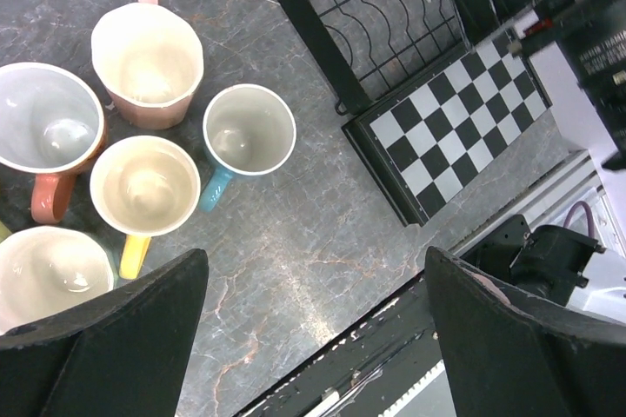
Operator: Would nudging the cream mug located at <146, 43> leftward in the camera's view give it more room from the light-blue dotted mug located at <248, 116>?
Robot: yes
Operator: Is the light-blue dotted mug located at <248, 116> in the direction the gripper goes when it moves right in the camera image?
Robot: no
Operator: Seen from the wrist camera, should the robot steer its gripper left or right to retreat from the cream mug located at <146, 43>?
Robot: right
